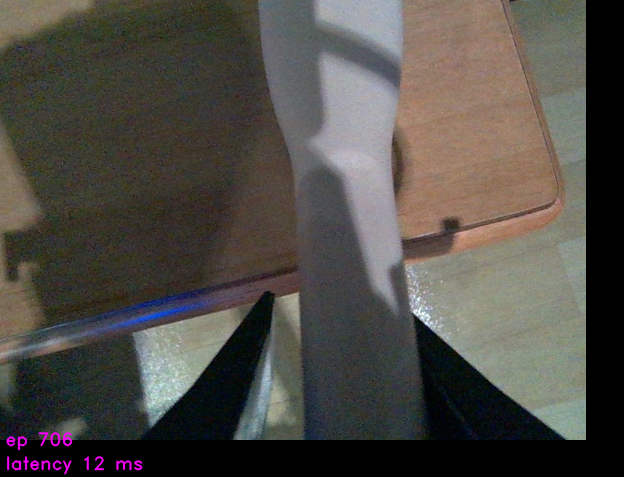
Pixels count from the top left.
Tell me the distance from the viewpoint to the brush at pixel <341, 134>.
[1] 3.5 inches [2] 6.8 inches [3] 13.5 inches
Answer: [1]
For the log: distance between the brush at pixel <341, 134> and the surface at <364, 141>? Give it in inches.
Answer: 0.2 inches.
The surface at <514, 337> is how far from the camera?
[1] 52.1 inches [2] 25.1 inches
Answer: [2]
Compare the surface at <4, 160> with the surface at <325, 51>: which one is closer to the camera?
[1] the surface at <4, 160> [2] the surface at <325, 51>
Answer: [2]
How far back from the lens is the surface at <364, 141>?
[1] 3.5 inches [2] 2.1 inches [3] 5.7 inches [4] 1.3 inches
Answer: [1]
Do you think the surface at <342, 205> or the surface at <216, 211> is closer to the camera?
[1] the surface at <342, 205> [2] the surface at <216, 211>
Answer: [1]
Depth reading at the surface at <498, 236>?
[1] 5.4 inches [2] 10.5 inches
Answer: [1]
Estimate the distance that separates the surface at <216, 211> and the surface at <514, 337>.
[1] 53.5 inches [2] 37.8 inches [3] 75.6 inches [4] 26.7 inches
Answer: [4]
